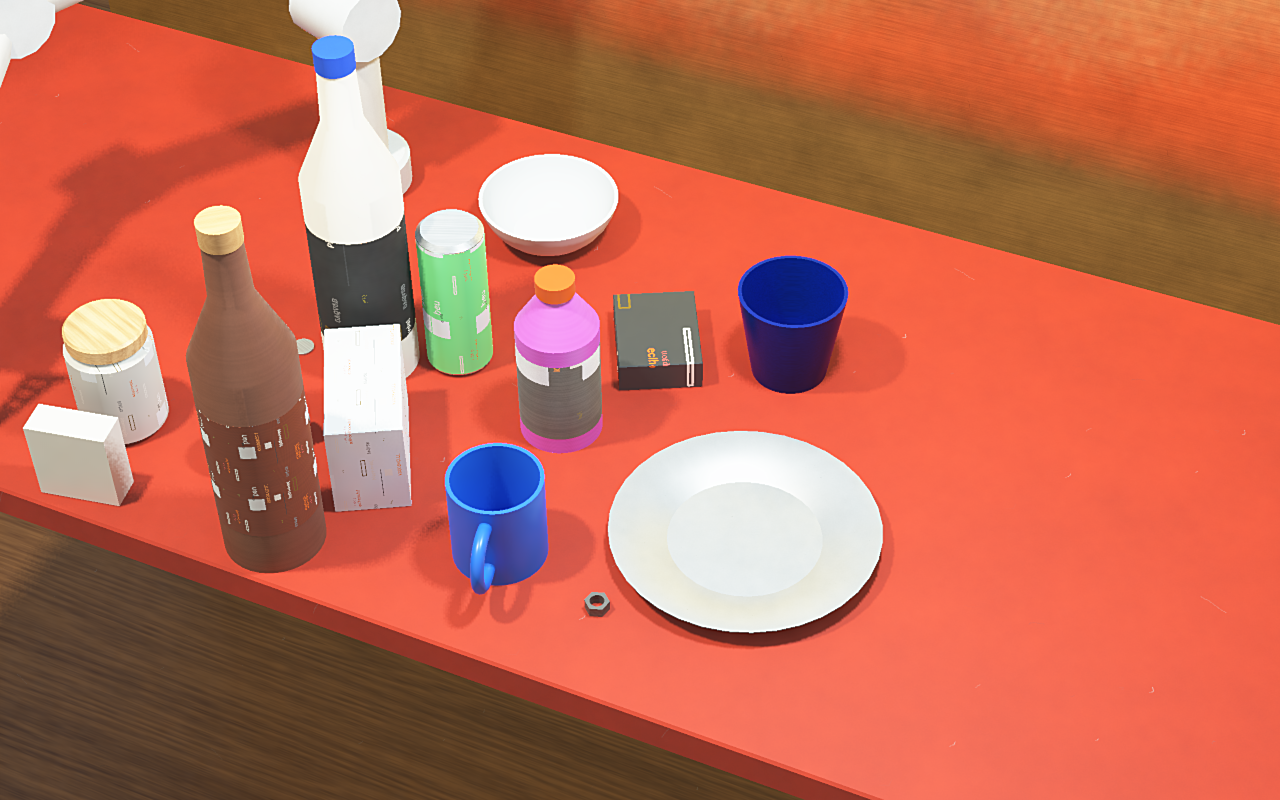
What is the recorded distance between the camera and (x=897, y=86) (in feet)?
6.22

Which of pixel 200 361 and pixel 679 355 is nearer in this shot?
pixel 200 361

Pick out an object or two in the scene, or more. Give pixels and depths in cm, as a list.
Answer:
- jar (115, 366): 162.7 cm
- bowl (548, 203): 188.7 cm

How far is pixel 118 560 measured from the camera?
272.2 centimetres

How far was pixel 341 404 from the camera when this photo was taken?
5.237 ft

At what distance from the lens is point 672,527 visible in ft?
5.28

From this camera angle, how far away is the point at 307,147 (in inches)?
77.15

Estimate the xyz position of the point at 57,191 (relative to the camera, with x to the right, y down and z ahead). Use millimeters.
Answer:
(-516, -185, 1916)

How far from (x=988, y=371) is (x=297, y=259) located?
1.936 feet

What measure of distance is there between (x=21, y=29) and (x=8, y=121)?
1.115ft

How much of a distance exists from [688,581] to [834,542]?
11.4 centimetres

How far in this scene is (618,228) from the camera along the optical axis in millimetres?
1872

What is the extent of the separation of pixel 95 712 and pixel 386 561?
3.561 ft

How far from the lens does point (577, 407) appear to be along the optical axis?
64.73 inches

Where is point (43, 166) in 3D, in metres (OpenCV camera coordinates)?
(-0.535, -0.210, 1.943)

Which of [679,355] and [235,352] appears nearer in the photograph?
[235,352]

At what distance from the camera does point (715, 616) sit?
60.43 inches

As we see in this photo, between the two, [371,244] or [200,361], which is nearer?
[200,361]
